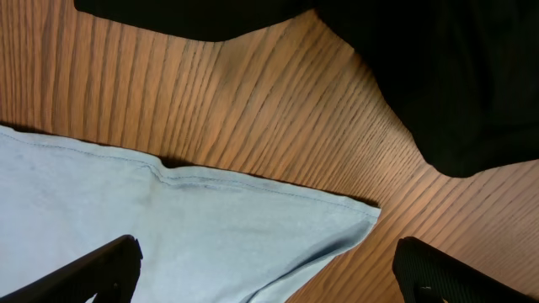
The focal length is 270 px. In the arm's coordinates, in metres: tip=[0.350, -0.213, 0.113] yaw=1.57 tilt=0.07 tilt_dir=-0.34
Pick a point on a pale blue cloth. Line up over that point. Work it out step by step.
Pale blue cloth: pixel (240, 234)
Going straight down, the gripper lands at: (272, 121)
Gap right in the image ~ -0.028 m
Gap up in the image ~ -0.112 m
Image right, in the arm's axes = (cos(yaw), sin(yaw)) = (cos(1.57), sin(1.57)) = (0.001, 1.000)
Image up, in the arm's axes = (-sin(yaw), cos(yaw)) = (-1.000, 0.001)
Move = gap right * image right + gap up * image up = -0.028 * (0.001, 1.000) + (-0.112) * (-1.000, 0.001) = (0.112, -0.028) m
New position = tip + move = (0.350, -0.213) + (0.112, -0.028) = (0.462, -0.241) m
Distance to move = sqrt(0.112**2 + (-0.028)**2) = 0.115 m
Lined up to begin with (within 0.02 m)? 0.115 >= 0.02, so no
